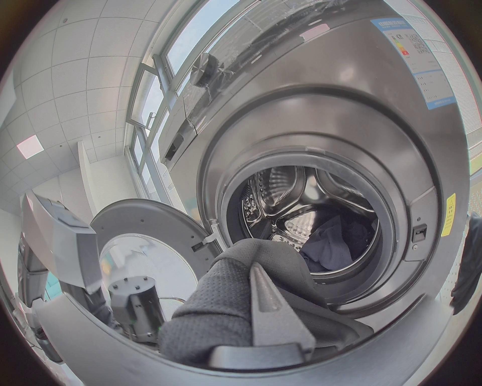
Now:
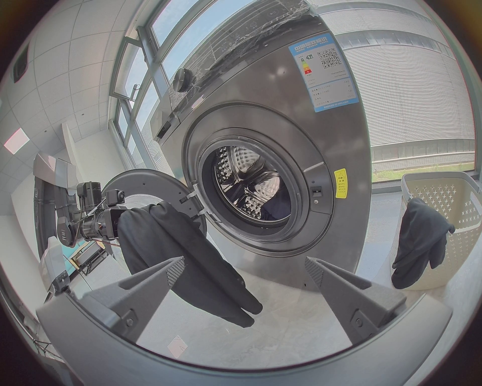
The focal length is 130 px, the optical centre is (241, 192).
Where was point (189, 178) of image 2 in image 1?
[207, 216]
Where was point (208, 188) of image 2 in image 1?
[233, 228]
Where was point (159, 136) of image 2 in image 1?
[167, 157]
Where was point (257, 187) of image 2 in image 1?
[287, 224]
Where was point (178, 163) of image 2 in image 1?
[191, 195]
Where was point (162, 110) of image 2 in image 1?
[173, 122]
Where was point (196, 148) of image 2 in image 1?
[220, 172]
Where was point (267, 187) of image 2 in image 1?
[303, 224]
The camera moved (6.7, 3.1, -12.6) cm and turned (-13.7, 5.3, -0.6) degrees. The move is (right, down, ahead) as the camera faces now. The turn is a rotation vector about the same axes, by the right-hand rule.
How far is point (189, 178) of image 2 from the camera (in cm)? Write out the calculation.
In image 1: (207, 216)
Lens distortion: small
Without the rotation = (207, 216) rotated by (13.7, -5.3, 0.6) degrees = (194, 184)
Disparity in y = 184 - 178 = 6 px, too small to triangulate
Depth ≈ 44.9 cm
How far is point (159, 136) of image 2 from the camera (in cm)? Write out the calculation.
In image 1: (167, 157)
Lens distortion: too large to triangulate
Depth ≈ 40.2 cm
